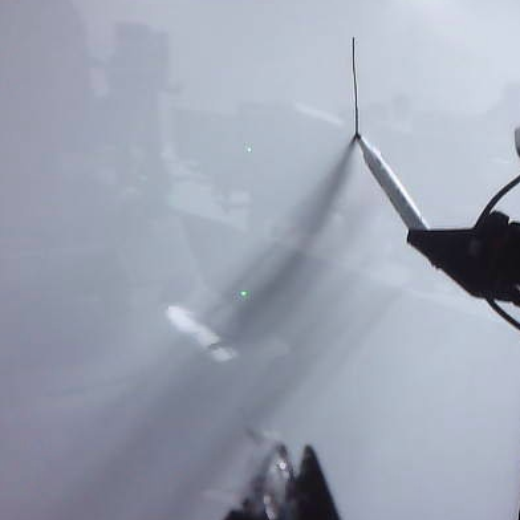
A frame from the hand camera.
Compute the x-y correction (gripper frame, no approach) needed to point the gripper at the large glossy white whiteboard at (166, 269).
left 0.123 m, down 0.153 m

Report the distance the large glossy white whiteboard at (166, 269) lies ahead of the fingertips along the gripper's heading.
0.293 m

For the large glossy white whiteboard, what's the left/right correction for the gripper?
left 0.123 m

